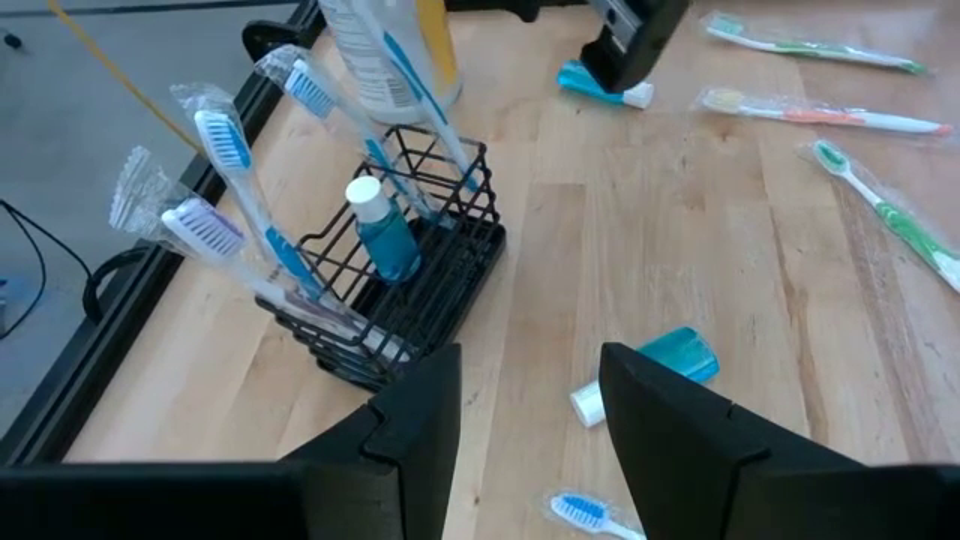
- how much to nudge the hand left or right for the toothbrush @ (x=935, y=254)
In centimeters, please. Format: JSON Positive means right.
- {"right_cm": 28.9}
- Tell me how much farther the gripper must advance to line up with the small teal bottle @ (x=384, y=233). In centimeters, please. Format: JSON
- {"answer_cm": 21.5}
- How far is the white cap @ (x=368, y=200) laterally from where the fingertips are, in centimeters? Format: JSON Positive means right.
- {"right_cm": -8.1}
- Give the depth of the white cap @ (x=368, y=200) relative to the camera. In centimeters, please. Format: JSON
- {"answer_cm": 29.6}
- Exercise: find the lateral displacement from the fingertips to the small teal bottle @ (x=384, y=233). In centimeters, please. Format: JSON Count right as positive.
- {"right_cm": -7.6}
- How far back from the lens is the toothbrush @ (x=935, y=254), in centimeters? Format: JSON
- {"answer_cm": 31.9}
